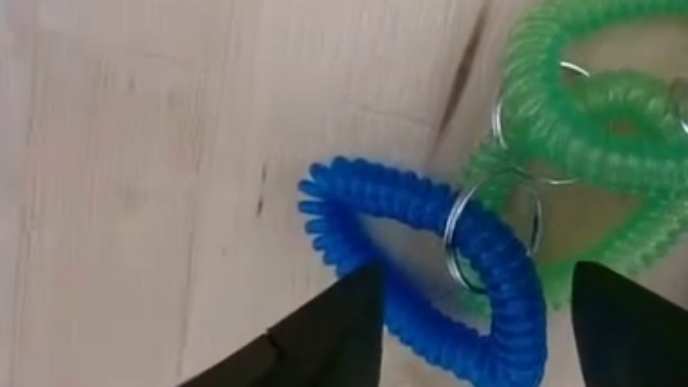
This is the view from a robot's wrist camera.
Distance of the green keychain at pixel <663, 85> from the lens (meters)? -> 0.101
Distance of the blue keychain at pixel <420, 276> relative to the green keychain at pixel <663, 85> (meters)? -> 0.060
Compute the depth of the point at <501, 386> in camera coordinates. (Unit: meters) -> 0.109
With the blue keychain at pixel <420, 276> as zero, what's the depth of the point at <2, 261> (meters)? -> 0.034
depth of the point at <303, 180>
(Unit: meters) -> 0.124
